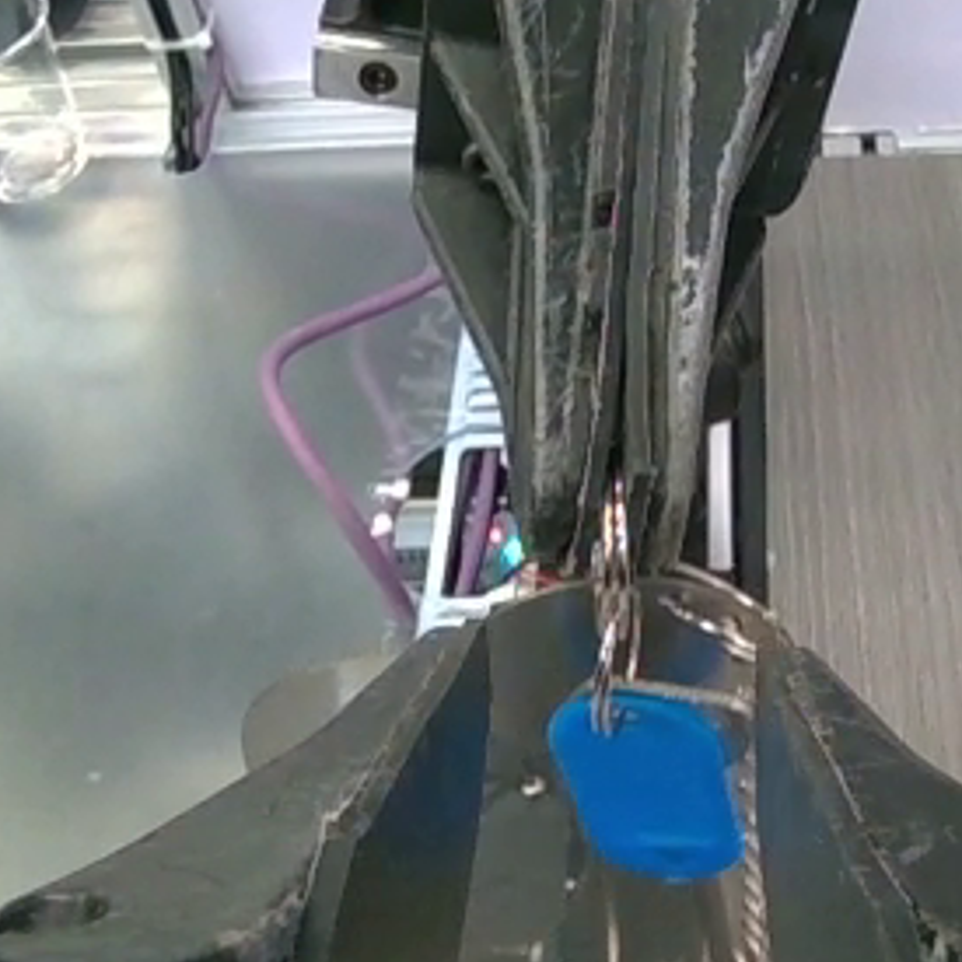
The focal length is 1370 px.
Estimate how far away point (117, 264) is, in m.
0.696
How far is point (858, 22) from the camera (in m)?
0.748
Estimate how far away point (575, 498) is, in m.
0.155
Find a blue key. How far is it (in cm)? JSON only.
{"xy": [645, 778], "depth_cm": 17.1}
